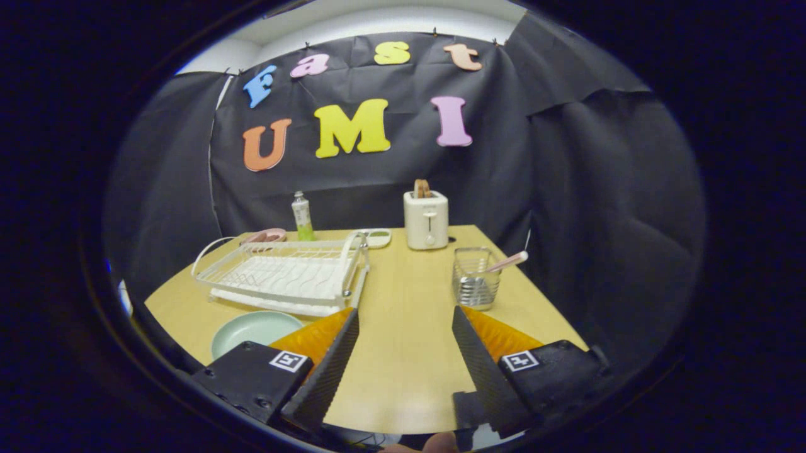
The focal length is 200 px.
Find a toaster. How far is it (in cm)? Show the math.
Position in the image: (424, 209)
Endpoints: (404, 221), (448, 219)
Span in the image = √((448 − 404)² + (221 − 219)²) = 44 px
True span ≈ 12.7 cm
Depth = focal length × true span / span in the image = 200 × 12.7 / 44 = 57.7 cm
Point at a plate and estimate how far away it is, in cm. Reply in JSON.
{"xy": [261, 328], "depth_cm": 23.8}
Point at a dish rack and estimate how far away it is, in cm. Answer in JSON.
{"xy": [292, 277], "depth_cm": 41.3}
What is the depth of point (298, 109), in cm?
68.1
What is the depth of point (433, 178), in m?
0.868
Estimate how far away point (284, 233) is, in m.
0.753
